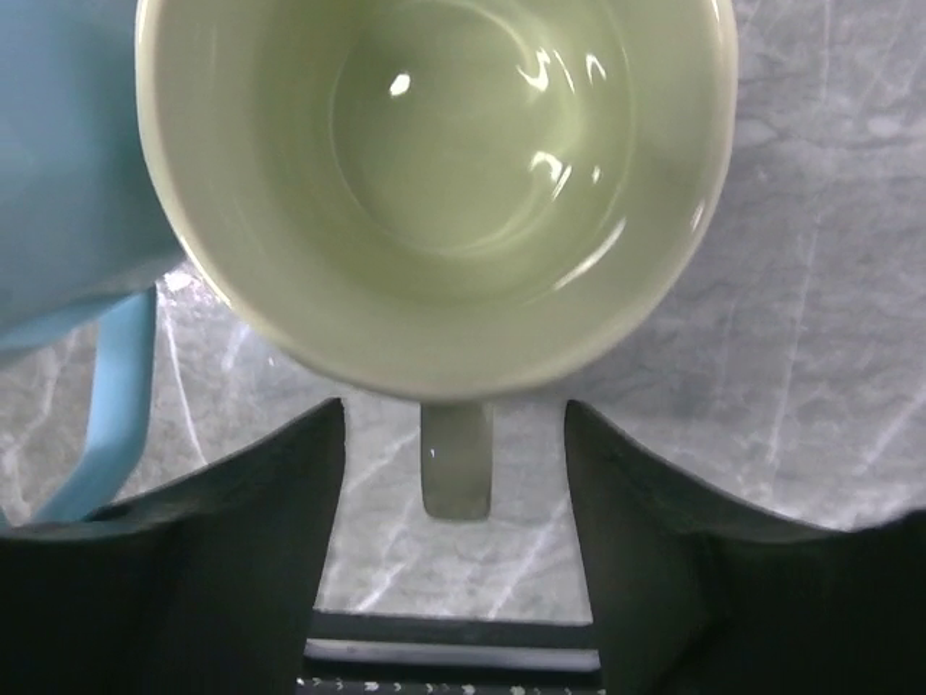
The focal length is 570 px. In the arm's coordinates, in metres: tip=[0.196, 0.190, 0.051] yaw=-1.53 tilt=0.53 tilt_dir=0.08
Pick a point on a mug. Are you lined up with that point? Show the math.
Mug: at (444, 196)
Where the gripper would land: (453, 414)
Offset right in the image ≈ -0.004 m
Offset up in the image ≈ 0.052 m
Image right, in the arm's axes = (cos(yaw), sin(yaw)) = (cos(-1.53), sin(-1.53)) = (0.041, -0.999)
Image up, in the arm's axes = (-sin(yaw), cos(yaw)) = (0.999, 0.041)
Move = offset right · image right + offset up · image up = -0.004 · (0.041, -0.999) + 0.052 · (0.999, 0.041) = (0.052, 0.006) m
New position = tip + move = (0.196, 0.190) + (0.052, 0.006) = (0.248, 0.196) m
Distance to move = √(0.052² + 0.006²) = 0.052 m
Lined up (within 0.02 m)? 0.052 ≥ 0.02, so no
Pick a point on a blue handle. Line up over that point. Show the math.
Blue handle: at (120, 398)
Where the gripper would land: (453, 414)
Offset right in the image ≈ -0.075 m
Offset up in the image ≈ 0.013 m
Image right, in the arm's axes = (cos(yaw), sin(yaw)) = (cos(-1.53), sin(-1.53)) = (0.041, -0.999)
Image up, in the arm's axes = (-sin(yaw), cos(yaw)) = (0.999, 0.041)
Move = offset right · image right + offset up · image up = -0.075 · (0.041, -0.999) + 0.013 · (0.999, 0.041) = (0.010, 0.075) m
New position = tip + move = (0.196, 0.190) + (0.010, 0.075) = (0.206, 0.265) m
Distance to move = √(0.010² + 0.075²) = 0.076 m
Lined up before the move (within 0.02 m)? 0.076 ≥ 0.02, so no
